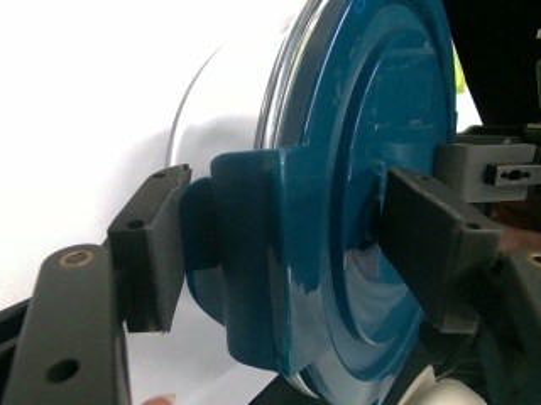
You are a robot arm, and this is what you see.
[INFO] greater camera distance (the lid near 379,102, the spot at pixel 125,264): the lid near 379,102
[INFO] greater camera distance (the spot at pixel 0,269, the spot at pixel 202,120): the spot at pixel 202,120
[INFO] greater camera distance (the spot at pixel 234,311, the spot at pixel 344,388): the spot at pixel 344,388
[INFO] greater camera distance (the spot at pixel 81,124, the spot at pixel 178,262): the spot at pixel 81,124
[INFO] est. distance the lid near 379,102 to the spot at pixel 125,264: 3.4 inches
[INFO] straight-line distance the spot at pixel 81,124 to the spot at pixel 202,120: 2.0 inches
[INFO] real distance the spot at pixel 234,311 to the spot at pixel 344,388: 2.2 inches
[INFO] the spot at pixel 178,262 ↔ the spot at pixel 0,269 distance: 2.5 inches
